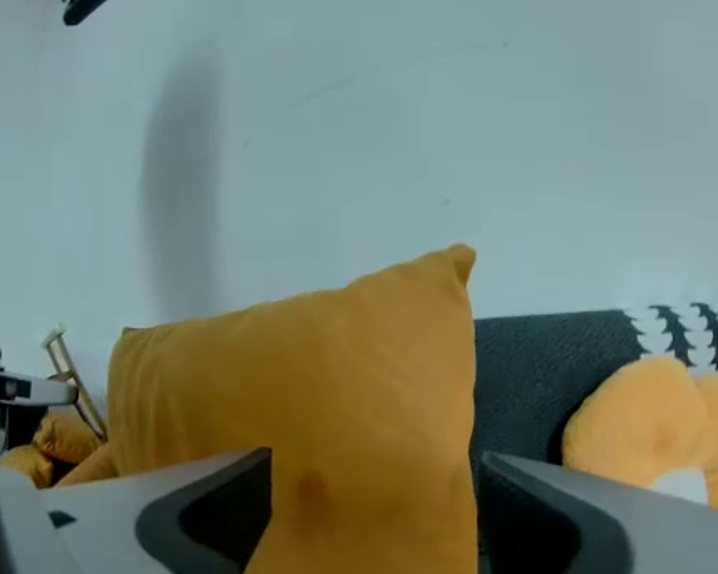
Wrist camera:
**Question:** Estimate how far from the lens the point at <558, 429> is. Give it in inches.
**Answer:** The point at <558, 429> sits about 6.7 in away.

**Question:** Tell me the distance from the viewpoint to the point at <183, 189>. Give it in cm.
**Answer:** 36.3 cm or so.

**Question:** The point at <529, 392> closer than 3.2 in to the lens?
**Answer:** Nope

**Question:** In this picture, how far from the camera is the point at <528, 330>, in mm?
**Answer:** 210 mm or so.

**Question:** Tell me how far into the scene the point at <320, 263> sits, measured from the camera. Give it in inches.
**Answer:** Close to 11.9 in.

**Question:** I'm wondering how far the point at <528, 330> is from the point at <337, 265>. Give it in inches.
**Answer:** It comes to 8.4 in.

